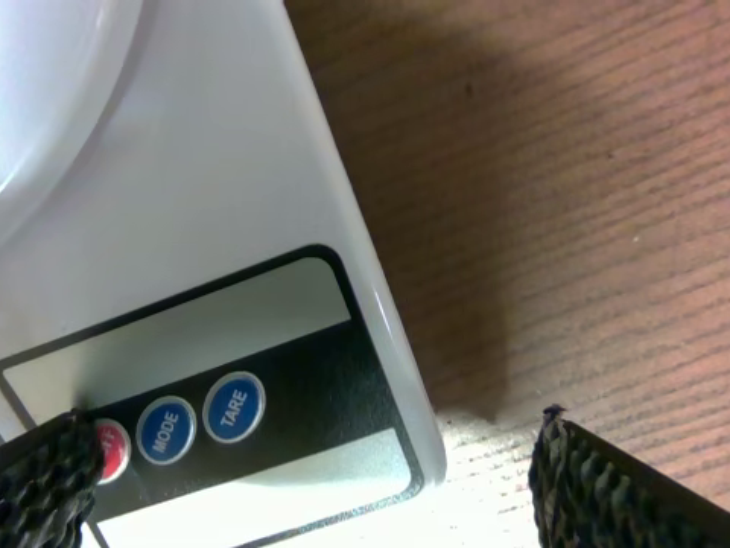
Does the hand have to go higher or lower in its camera image to point at the white kitchen scale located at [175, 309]?
up

Operator question: how far should I jog the arm left/right and up/down to center on the red button? Answer in millimetres.
39 left, then 1 up

How deep is the white kitchen scale relative to the fingertips, in the gripper's pointing direction? Answer in millimetres. Digits only.
6

